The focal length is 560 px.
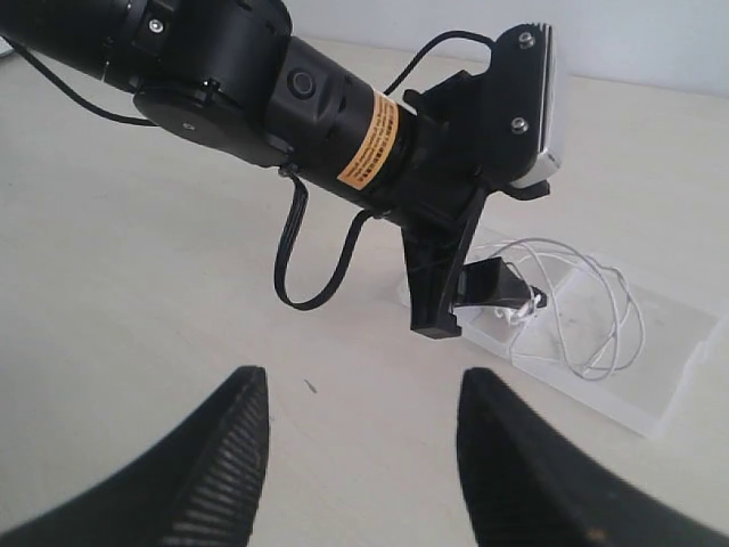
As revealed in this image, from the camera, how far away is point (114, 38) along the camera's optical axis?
0.676 ft

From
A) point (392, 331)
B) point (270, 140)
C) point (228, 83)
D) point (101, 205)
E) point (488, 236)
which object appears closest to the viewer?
point (228, 83)

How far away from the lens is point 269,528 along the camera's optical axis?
1.013ft

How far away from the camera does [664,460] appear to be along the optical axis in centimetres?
29.8

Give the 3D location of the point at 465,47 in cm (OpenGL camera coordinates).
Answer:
(13.0, 25.9, -71.6)

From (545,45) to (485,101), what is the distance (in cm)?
3.1

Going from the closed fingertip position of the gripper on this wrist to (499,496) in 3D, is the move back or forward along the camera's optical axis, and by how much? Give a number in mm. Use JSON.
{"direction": "back", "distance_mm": 28}

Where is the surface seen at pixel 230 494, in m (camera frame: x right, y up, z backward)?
(-0.021, -0.039, -0.090)

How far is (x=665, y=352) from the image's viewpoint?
13.63 inches

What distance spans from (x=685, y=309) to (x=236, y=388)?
0.352 meters

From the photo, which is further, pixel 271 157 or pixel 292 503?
pixel 292 503

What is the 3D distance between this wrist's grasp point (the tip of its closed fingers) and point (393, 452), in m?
0.226

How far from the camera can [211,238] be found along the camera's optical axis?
524mm

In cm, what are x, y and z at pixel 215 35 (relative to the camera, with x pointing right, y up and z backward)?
(-5.4, 8.0, -20.9)

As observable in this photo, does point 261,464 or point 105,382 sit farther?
point 105,382

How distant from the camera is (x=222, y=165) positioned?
0.627 metres

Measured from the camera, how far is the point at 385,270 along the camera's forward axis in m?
0.449

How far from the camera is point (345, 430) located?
34.6 cm

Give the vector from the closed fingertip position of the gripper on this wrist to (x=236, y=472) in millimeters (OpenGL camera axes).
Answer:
(-20, -4, 27)

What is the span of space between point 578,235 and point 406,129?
24.1cm

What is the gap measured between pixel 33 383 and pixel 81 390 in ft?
0.147

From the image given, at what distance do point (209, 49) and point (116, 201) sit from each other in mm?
450

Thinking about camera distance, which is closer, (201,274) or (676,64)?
(201,274)

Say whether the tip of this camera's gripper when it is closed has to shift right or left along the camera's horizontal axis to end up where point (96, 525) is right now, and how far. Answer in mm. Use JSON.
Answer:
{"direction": "left", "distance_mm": 29}

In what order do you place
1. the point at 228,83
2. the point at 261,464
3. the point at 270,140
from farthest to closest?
1. the point at 270,140
2. the point at 228,83
3. the point at 261,464

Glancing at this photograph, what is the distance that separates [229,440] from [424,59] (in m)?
0.722

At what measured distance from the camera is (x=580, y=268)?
1.350 feet
